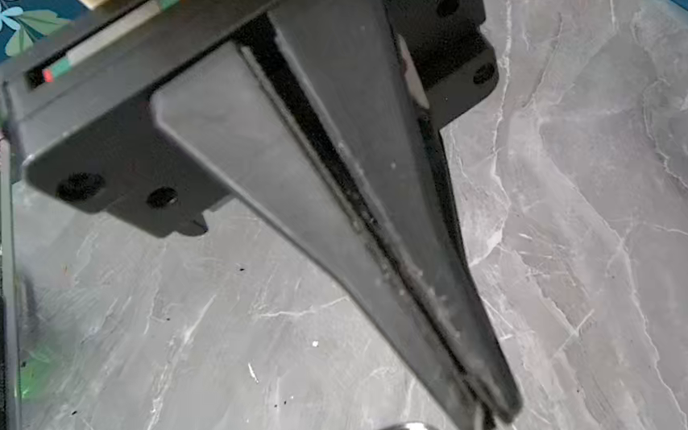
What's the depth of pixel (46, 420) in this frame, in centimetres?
51.1 cm
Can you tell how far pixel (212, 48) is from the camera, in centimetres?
10.6 cm
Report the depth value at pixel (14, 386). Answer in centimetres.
54.0 cm
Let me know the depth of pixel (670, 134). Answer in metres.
0.449 m
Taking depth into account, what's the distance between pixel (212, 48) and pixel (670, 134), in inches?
18.7 in
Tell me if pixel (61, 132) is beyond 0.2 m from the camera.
No
